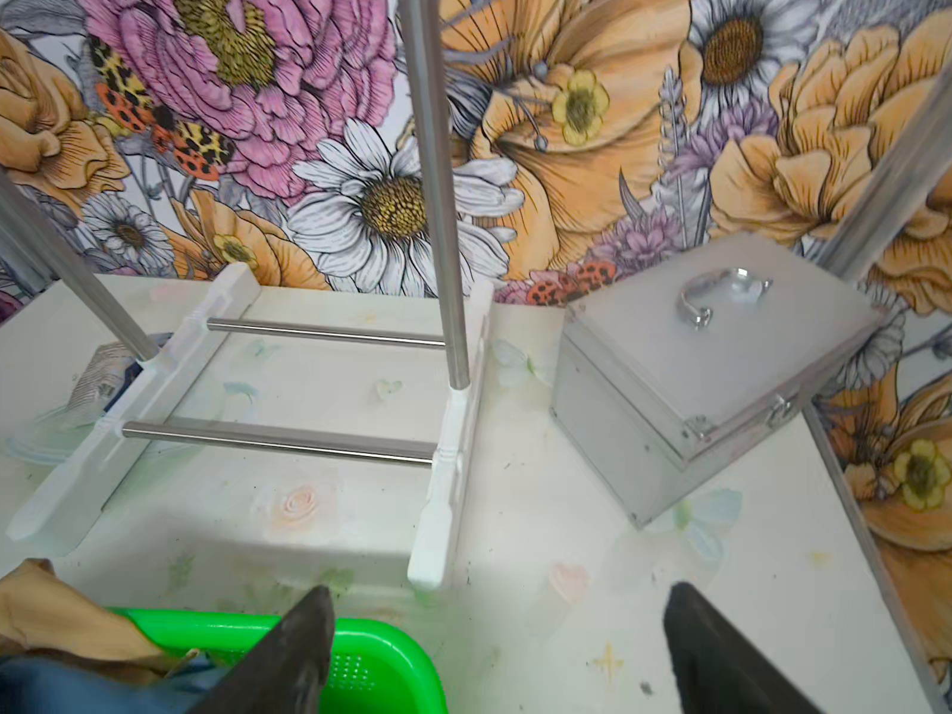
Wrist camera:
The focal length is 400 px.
Hey, is the chrome handle located at (749, 286) within 80 cm of your fingertips right now? Write 1 for yes and 0 for no.
Answer:
1
how far ahead of the gripper tips is the grey metal box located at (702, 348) along its axis
(in centimetres) Number only.
Answer:
24.8
Should you shift left or right to be lined up with the grey metal box?
Answer:
right
